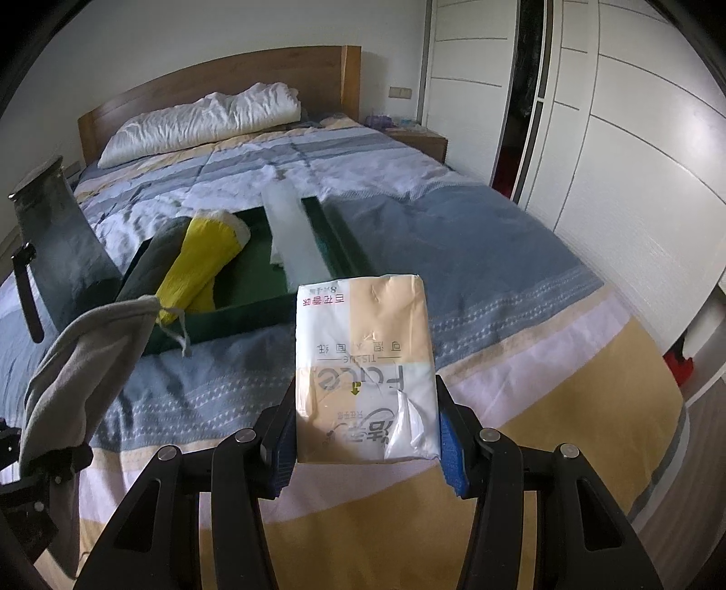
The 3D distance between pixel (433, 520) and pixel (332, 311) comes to 141 millimeters.
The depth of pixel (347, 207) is 404 millimeters.
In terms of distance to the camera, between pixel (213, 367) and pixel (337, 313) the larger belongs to pixel (213, 367).
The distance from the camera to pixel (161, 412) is 166 millimeters.
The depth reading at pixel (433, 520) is 134 millimeters.
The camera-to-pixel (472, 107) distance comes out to 1053 millimeters.
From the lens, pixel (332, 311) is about 105 millimeters away.
